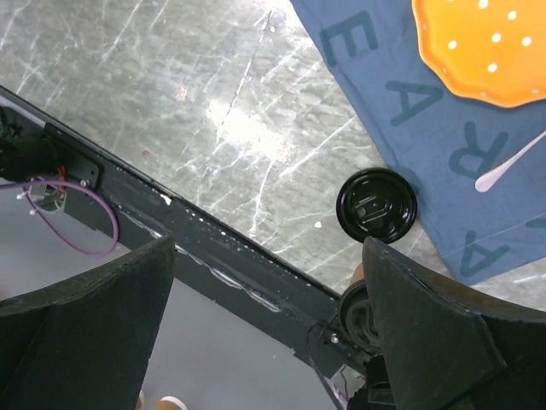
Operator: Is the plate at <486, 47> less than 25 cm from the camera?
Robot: no
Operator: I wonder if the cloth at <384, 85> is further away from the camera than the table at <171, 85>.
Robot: no
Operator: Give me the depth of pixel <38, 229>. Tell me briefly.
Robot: The distance from the camera to pixel <38, 229> is 58.6 cm.
